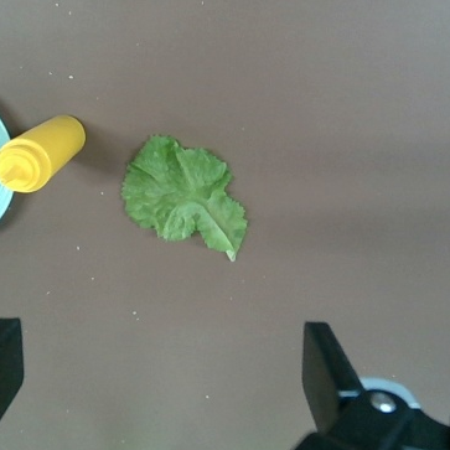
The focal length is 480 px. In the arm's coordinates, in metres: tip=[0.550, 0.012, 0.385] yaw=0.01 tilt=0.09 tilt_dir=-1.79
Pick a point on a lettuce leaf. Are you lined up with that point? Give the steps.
Lettuce leaf: at (184, 192)
Going straight down, the gripper lands at: (192, 142)
Gap right in the picture ≈ -0.011 m
Gap up in the picture ≈ -0.056 m
Picture right, in the arm's axes = (cos(yaw), sin(yaw)) = (cos(0.01), sin(0.01)) = (1.000, 0.010)
Picture up, in the arm's axes = (-sin(yaw), cos(yaw)) = (-0.010, 1.000)
Move = gap right · picture right + gap up · picture up = -0.011 · (1.000, 0.010) + (-0.056) · (-0.010, 1.000) = (-0.010, -0.056) m
Target = tip + move = (0.550, 0.012) + (-0.010, -0.056) = (0.540, -0.044) m
Length of the move = √((-0.010)² + (-0.056)²) = 0.057 m
Lined up (within 0.02 m)? 0.057 ≥ 0.02, so no
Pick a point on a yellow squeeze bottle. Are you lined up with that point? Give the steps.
Yellow squeeze bottle: at (42, 155)
Going straight down, the gripper lands at: (192, 142)
Gap right in the picture ≈ -0.125 m
Gap up in the picture ≈ 0.014 m (measured parallel to the ground, though from here the point appears below the landing spot)
Picture right, in the arm's axes = (cos(yaw), sin(yaw)) = (cos(0.01), sin(0.01)) = (1.000, 0.010)
Picture up, in the arm's axes = (-sin(yaw), cos(yaw)) = (-0.010, 1.000)
Move = gap right · picture right + gap up · picture up = -0.125 · (1.000, 0.010) + 0.014 · (-0.010, 1.000) = (-0.125, 0.013) m
Target = tip + move = (0.550, 0.012) + (-0.125, 0.013) = (0.425, 0.025) m
Length of the move = √((-0.125)² + 0.013²) = 0.126 m
Lined up (within 0.02 m)? 0.126 ≥ 0.02, so no
